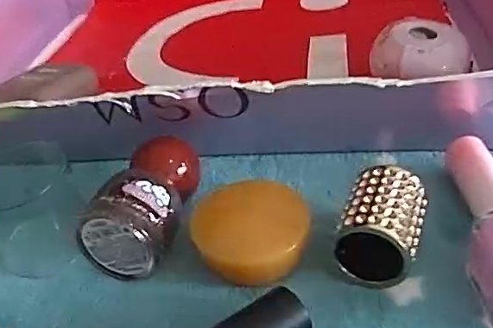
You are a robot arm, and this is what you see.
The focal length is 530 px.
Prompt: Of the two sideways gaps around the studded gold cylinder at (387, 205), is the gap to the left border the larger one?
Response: yes

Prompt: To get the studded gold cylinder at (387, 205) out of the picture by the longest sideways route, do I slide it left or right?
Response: left

